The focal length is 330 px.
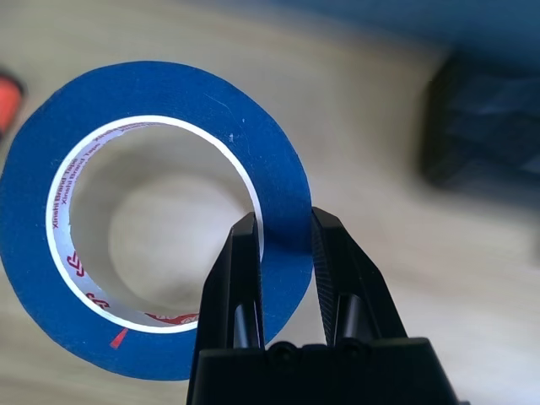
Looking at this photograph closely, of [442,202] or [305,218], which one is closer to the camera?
[305,218]

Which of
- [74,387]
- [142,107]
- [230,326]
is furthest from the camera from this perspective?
[74,387]

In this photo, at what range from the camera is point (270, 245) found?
13.1 centimetres

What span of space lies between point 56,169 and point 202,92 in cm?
6.2

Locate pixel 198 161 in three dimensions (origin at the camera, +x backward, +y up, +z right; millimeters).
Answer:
(-187, 23, -38)

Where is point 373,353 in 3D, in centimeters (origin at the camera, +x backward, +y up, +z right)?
(-6.4, -3.0, 2.1)

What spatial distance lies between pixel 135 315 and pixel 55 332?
0.030 meters

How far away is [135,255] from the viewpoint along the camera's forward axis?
0.593 feet

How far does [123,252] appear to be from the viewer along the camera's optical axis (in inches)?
7.10

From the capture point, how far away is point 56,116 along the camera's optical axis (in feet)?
0.402

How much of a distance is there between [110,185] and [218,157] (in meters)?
0.061

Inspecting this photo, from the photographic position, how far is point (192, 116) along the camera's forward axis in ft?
0.409

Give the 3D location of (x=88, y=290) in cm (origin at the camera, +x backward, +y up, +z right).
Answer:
(-13.2, -3.6, -7.1)

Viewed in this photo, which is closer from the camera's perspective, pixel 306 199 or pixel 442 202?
pixel 306 199

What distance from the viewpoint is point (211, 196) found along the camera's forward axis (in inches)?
7.34

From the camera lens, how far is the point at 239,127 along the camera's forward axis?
0.412ft

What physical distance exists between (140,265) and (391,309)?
0.140 m

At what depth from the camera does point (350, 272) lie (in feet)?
0.307

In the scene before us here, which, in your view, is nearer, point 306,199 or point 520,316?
point 306,199

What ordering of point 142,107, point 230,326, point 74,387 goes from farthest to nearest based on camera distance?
point 74,387, point 142,107, point 230,326

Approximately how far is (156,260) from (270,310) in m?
0.079

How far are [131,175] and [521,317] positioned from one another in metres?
0.246

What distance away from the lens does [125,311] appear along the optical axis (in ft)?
0.455
